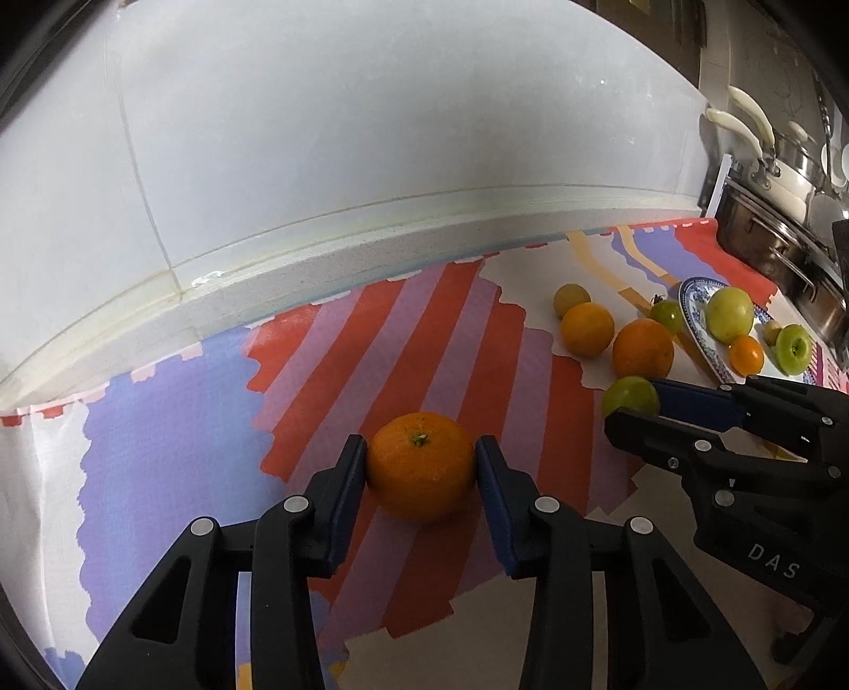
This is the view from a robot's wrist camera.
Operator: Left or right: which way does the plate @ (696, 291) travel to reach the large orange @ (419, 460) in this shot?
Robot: Left.
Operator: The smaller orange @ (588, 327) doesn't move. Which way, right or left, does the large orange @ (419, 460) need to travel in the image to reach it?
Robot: Right.
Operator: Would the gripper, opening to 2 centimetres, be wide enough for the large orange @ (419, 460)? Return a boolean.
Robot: False
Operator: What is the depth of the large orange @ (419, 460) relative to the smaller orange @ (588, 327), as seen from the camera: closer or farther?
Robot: Closer.
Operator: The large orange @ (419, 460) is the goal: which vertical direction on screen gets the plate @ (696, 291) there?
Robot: Down.
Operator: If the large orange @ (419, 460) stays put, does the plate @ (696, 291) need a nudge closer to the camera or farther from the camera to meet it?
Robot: Closer.
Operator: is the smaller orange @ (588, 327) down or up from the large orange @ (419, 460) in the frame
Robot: Up.
